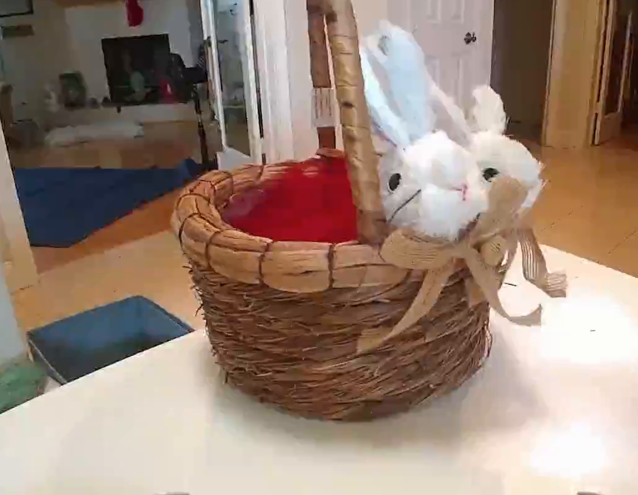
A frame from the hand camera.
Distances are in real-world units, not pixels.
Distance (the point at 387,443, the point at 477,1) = 152 in
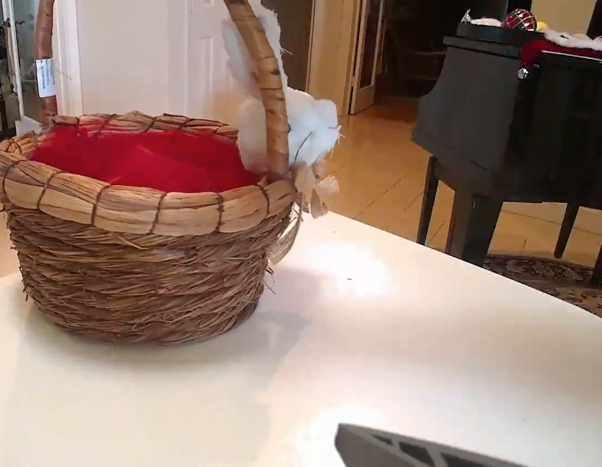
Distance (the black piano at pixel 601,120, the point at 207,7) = 108 in
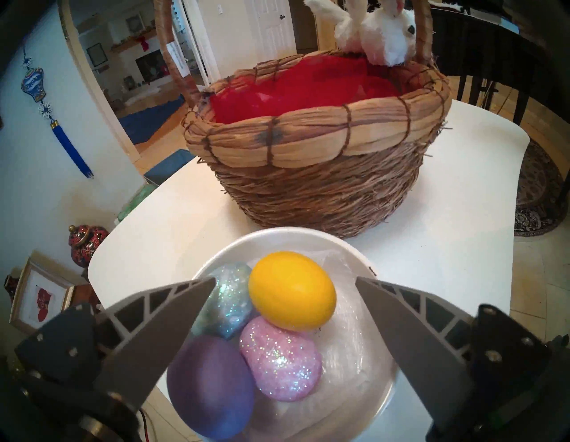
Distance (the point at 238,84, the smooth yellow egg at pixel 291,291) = 9 in
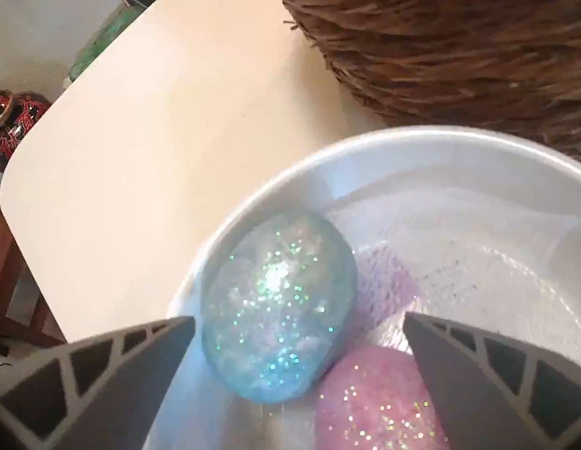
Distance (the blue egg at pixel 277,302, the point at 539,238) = 3 in
